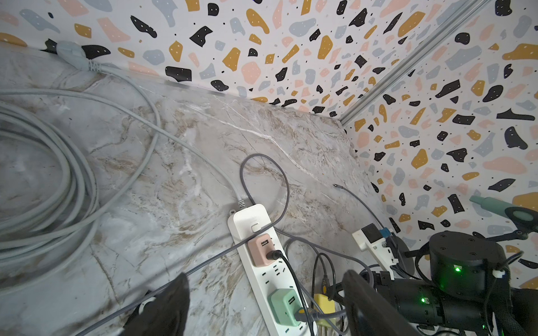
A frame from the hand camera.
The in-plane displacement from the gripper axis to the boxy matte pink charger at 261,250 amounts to 0.007 m left and 0.132 m down.
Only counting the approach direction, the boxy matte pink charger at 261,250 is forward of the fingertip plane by 0.139 m.
